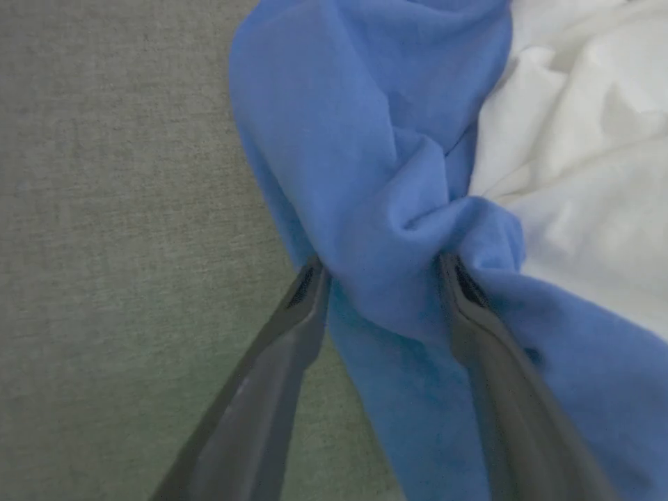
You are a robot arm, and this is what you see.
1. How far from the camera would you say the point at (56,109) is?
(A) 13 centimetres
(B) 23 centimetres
(A) 13 centimetres
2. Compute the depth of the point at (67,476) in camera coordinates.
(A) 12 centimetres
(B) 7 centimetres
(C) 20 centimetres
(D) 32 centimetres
(A) 12 centimetres
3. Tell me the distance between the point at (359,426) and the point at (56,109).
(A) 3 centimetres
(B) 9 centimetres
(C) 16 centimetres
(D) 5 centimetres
(C) 16 centimetres
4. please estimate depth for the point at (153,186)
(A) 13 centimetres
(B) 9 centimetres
(A) 13 centimetres
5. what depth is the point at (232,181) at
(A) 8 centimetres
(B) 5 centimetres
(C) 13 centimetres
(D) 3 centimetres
(C) 13 centimetres
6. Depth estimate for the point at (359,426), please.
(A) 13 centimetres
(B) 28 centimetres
(A) 13 centimetres
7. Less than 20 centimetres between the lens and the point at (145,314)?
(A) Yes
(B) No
(A) Yes
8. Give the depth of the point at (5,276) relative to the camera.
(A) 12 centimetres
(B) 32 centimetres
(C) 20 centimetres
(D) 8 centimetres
(A) 12 centimetres
